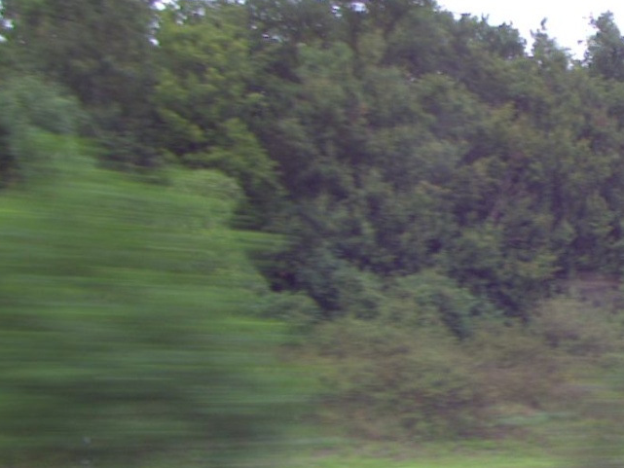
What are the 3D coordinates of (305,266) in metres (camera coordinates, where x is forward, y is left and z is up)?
(35.70, 0.15, -1.11)

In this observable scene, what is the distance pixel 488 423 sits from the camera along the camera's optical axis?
4.95 meters

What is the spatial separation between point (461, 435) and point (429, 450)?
22cm

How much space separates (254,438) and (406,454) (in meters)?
0.74

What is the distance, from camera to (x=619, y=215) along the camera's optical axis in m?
39.0

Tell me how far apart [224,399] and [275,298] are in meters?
0.46

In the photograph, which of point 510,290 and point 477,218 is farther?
point 477,218

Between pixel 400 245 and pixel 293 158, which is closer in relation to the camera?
pixel 400 245

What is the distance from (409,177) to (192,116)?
111 feet

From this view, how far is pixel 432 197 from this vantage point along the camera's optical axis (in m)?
36.9

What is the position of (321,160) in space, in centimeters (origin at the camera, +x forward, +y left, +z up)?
(3749, -50, 266)

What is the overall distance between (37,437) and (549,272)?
37.3 meters

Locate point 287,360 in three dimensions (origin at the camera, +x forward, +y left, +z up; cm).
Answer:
(419, 10, -52)

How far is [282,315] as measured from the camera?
13.9ft

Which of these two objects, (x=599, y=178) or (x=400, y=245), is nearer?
(x=400, y=245)

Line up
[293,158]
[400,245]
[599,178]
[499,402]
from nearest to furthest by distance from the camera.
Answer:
1. [499,402]
2. [400,245]
3. [293,158]
4. [599,178]

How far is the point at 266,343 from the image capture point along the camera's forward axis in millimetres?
4136

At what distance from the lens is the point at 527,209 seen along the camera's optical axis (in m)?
39.9

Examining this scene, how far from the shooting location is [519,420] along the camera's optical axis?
4.74 m

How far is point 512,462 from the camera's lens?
16.2 feet

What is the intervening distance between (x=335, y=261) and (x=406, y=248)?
111 inches

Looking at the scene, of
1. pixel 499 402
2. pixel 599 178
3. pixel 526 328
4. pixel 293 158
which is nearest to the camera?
pixel 499 402

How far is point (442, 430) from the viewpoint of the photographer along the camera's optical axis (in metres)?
4.52
